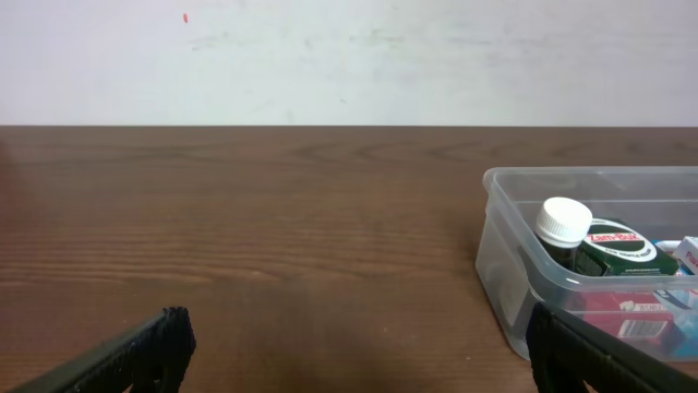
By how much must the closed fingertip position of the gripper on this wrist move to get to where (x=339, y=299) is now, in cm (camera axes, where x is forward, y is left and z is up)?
(21.3, 1.0, -5.5)

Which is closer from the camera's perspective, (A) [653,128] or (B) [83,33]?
(B) [83,33]

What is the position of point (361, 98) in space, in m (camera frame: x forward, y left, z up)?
(0.588, -0.015, 0.163)

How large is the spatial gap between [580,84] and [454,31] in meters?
0.25

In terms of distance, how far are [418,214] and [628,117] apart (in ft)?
1.65

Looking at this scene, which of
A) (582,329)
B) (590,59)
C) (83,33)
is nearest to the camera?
(582,329)

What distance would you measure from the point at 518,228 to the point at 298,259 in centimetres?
20.1

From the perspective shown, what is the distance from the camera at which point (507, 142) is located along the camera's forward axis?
58.0 cm

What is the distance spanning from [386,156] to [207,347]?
1.160ft

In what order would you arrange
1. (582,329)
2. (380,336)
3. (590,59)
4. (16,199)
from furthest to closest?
(590,59), (16,199), (380,336), (582,329)

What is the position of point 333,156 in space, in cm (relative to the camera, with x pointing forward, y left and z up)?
(52.4, 2.8, 6.0)

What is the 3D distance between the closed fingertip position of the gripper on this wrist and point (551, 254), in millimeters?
190

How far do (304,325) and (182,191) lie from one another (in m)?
0.26

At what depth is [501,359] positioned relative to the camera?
0.27 m

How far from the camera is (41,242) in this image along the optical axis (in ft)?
1.16

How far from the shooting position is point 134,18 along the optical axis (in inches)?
19.86

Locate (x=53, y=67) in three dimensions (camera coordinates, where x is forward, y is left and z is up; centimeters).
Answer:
(53.6, 45.6, 19.9)

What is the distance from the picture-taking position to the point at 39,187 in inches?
17.22

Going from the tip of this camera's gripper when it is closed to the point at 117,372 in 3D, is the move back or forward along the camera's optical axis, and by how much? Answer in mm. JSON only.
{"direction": "back", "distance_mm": 28}

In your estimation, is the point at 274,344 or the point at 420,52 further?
the point at 420,52

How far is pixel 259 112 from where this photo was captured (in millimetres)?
594

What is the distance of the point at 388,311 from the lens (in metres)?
0.30

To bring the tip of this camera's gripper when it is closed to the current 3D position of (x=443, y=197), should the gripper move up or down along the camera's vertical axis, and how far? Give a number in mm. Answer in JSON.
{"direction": "up", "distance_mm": 34}

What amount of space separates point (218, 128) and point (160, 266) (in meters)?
0.32

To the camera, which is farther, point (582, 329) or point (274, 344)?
point (274, 344)

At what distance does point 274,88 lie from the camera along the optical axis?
0.57 m

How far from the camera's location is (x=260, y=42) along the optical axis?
530 millimetres
